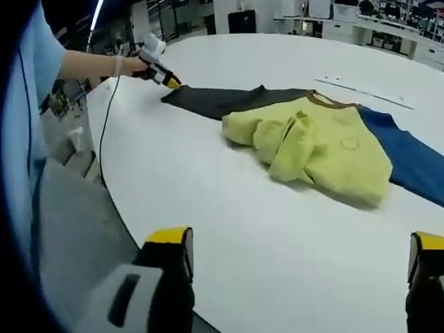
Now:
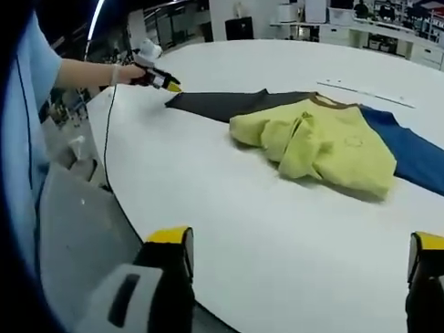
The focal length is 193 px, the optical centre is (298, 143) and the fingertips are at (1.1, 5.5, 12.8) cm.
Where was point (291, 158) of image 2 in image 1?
[282, 161]
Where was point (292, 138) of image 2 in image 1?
[284, 139]
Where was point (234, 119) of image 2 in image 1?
[227, 118]
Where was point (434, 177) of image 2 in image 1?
[430, 184]
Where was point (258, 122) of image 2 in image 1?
[251, 121]
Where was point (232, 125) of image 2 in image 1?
[224, 123]
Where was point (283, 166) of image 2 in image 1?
[274, 168]
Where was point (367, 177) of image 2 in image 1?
[361, 183]
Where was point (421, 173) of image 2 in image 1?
[417, 180]
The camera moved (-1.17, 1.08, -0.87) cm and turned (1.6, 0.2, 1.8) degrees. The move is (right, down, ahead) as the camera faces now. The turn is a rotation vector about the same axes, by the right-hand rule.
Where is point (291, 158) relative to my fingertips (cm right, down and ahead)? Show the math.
Same point in image 1: (282, 161)
Lens distortion: small
Without the rotation = (282, 161) rotated by (-1.6, -0.2, -1.8) degrees = (282, 167)
Disparity in x = 282 - 291 = -9 px, too small to triangulate
Depth by eye ≈ 27.9 cm
Right of the camera ≈ -1.1 cm
Down from the camera ≈ 2.3 cm
From the fingertips = (right, down, depth) - fingertips = (-1.1, 2.3, 27.9) - (1.1, 5.5, 12.8) = (-2.2, -3.2, 15.1) cm
Would the fingertips close on that exact spot? no
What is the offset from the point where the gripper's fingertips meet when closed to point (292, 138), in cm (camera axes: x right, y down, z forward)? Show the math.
Same point in image 1: (284, 139)
Lens distortion: small
Without the rotation = (284, 139) rotated by (-1.6, -0.2, -1.8) degrees = (283, 145)
Disparity in x = 283 - 292 = -9 px, too small to triangulate
Depth by eye ≈ 29.4 cm
Right of the camera = (x - centre x) · depth / focal length = (292 - 298) · 29.4 / 193 = -0.9 cm
Down from the camera = (y - centre y) · depth / focal length = (138 - 143) · 29.4 / 193 = -0.8 cm
From the fingertips = (right, down, depth) - fingertips = (-0.9, -0.8, 29.4) - (1.1, 5.5, 12.8) = (-2.0, -6.3, 16.6) cm
Would the fingertips close on that exact spot? no
